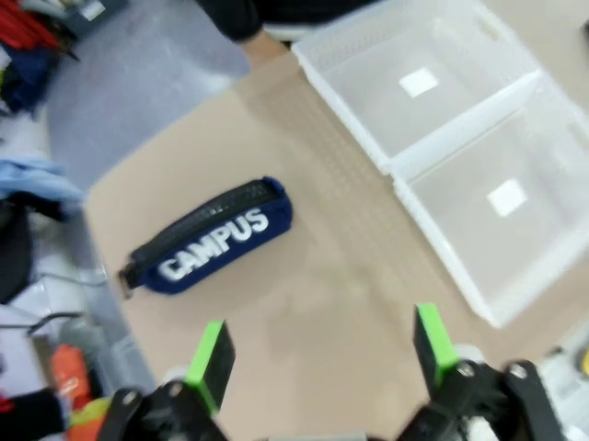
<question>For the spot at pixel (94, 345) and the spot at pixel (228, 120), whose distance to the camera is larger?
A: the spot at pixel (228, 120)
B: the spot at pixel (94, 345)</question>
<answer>B</answer>
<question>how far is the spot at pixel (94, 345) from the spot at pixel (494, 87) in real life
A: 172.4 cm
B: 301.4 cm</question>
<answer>A</answer>
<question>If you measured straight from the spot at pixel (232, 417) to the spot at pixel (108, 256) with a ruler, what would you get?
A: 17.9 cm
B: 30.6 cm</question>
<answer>B</answer>
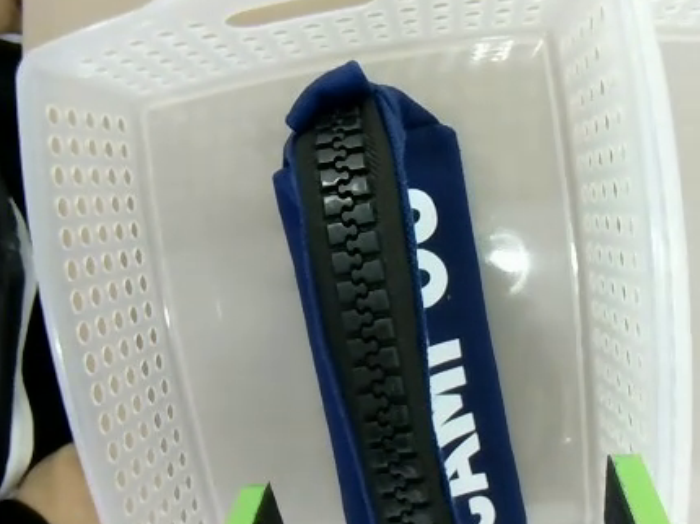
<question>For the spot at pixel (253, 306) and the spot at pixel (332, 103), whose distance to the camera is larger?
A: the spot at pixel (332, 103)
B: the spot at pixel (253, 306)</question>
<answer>B</answer>
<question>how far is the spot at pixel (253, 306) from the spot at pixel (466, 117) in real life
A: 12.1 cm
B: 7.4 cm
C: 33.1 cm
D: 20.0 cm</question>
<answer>A</answer>
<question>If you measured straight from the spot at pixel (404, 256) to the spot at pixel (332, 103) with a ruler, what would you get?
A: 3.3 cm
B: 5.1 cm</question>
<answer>B</answer>
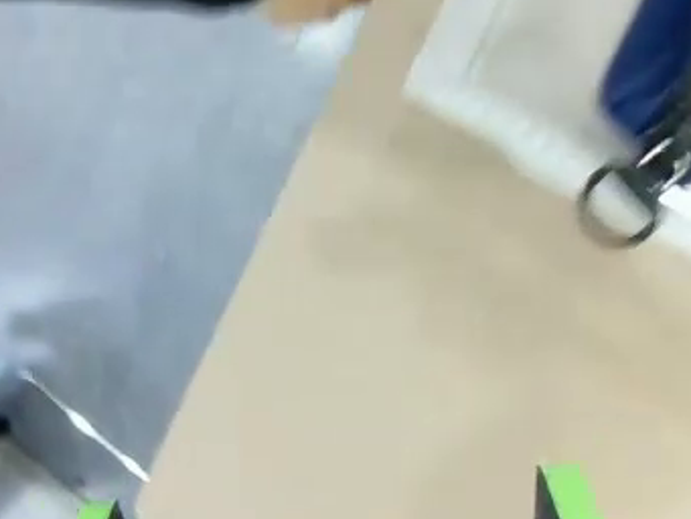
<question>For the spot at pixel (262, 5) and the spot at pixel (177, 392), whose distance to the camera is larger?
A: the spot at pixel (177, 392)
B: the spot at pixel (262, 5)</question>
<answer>A</answer>
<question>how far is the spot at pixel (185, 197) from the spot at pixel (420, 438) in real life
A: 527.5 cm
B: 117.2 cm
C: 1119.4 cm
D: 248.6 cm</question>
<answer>B</answer>
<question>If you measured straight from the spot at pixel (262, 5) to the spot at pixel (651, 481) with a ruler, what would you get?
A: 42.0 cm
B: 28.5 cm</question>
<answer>A</answer>
